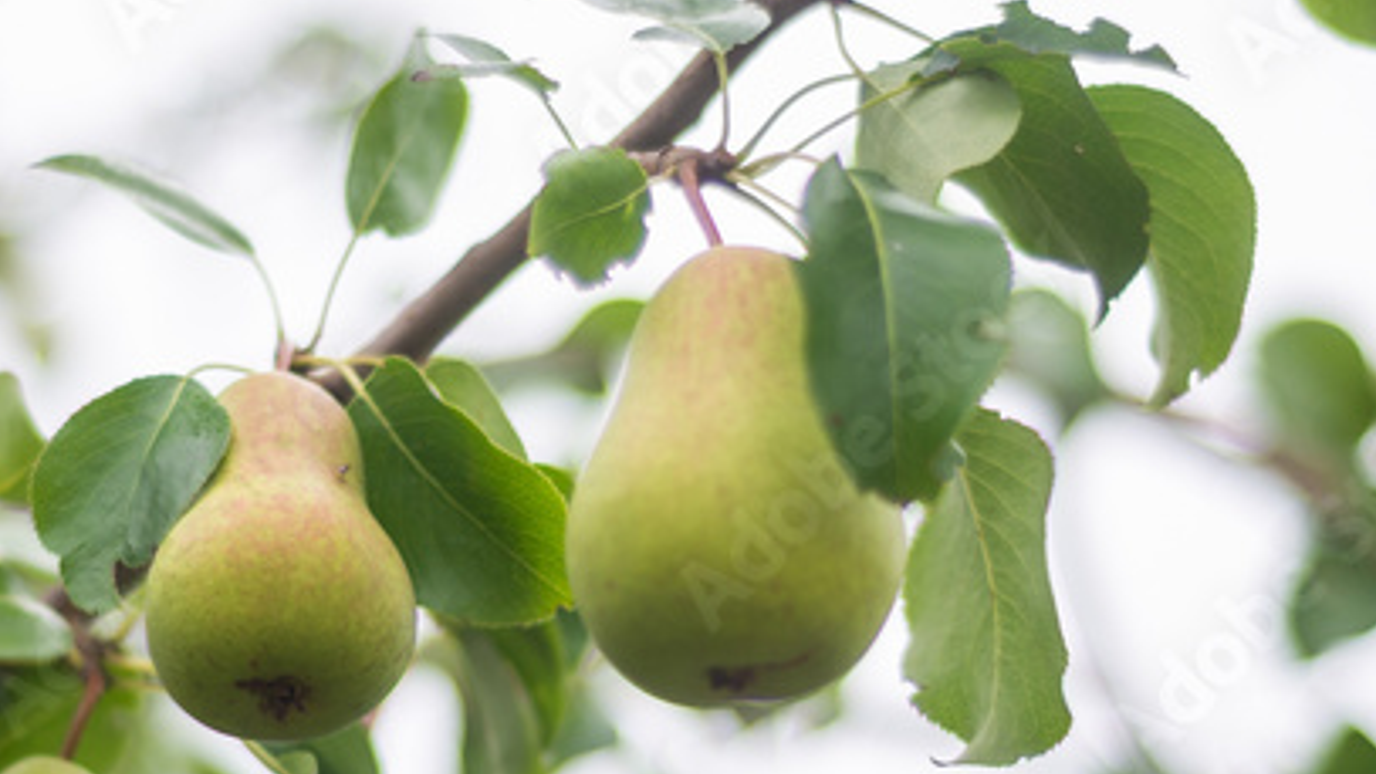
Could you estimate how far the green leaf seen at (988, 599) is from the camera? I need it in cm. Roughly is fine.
57 centimetres
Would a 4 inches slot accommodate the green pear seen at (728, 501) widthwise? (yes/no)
yes
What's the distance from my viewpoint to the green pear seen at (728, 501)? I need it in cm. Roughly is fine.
52 centimetres
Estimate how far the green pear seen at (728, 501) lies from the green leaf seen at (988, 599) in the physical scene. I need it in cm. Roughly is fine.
8 centimetres
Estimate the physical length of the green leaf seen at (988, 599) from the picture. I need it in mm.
71 millimetres
